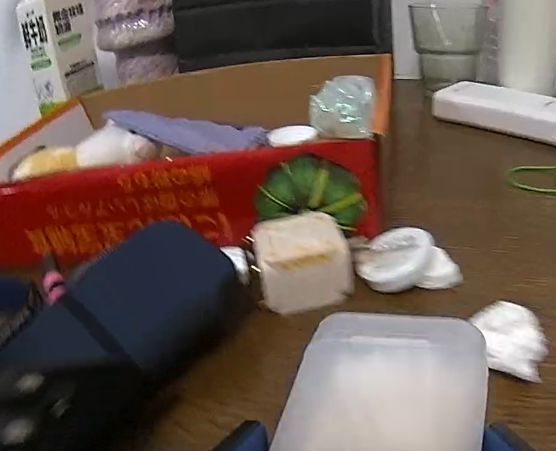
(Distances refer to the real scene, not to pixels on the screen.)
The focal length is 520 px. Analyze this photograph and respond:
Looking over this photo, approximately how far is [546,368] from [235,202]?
0.18 m

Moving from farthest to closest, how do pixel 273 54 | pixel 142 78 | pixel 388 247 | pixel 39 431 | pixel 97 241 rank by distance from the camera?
pixel 142 78 > pixel 273 54 > pixel 97 241 > pixel 388 247 > pixel 39 431

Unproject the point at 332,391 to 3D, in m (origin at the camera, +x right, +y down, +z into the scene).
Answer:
(0.014, 0.043, 0.129)

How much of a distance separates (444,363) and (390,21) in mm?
555

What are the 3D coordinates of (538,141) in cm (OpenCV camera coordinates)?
(22.4, -8.1, 40.9)

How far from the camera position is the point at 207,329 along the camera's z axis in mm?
222

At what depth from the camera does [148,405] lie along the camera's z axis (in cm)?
21.8

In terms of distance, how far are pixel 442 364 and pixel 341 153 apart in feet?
0.49

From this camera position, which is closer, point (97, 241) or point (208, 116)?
point (97, 241)

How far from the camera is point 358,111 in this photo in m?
0.41

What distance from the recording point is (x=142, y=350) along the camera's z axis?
0.20 m

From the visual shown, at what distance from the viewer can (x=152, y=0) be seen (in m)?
0.62

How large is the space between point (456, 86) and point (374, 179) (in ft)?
0.91

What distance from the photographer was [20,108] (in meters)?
0.94

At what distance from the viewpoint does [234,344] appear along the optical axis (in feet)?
0.80

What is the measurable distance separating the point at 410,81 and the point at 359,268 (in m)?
0.43

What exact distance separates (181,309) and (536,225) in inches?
8.65

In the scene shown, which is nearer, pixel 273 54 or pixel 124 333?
pixel 124 333

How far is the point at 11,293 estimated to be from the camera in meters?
0.23

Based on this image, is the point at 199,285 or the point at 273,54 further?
the point at 273,54

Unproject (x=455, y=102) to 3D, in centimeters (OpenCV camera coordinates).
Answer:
(16.1, -11.9, 45.4)

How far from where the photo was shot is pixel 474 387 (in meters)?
0.12

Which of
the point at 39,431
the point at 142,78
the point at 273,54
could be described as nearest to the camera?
the point at 39,431
